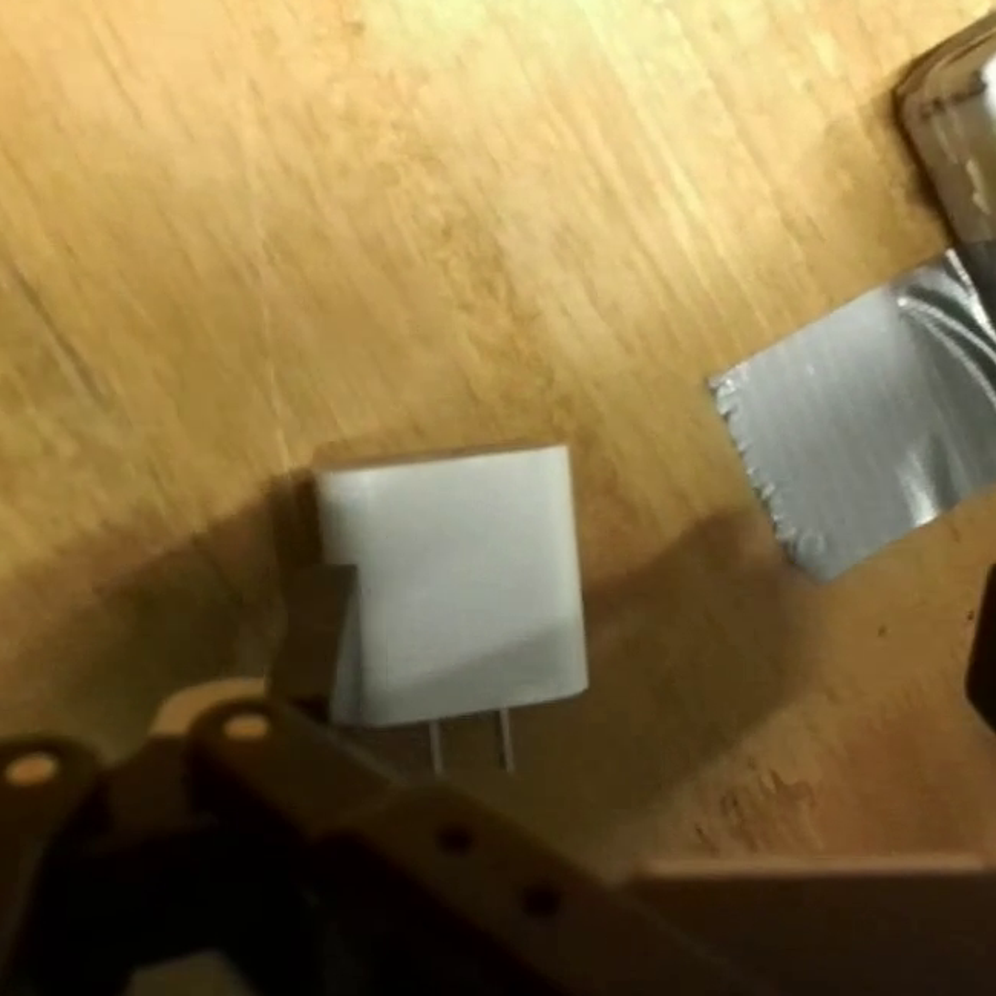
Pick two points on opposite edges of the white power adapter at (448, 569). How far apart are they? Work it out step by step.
Physical size ≈ 4.4 cm
Opposite edges: (439, 457), (461, 715)
Size in pixels = √((461 − 439)² + (715 − 457)²) = 259 px
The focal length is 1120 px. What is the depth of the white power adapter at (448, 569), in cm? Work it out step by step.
Depth = focal length × physical size / size in pixels = 1120 × 4.4 / 259 = 19.0 cm
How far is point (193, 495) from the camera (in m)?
0.20
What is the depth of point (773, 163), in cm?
21.1
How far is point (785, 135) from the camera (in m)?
0.21
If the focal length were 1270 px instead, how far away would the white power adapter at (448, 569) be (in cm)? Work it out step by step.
Depth = focal length × physical size / size in pixels = 1270 × 4.4 / 259 = 21.6 cm
